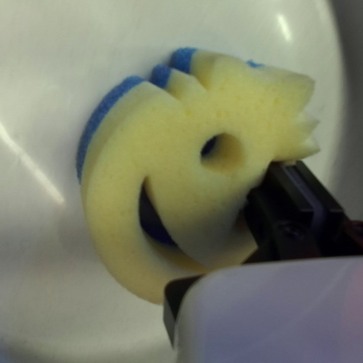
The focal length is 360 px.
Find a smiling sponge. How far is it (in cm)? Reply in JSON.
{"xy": [117, 195], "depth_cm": 13.5}
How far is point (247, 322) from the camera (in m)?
0.07
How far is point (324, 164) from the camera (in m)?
0.19
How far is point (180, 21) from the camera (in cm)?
14.6
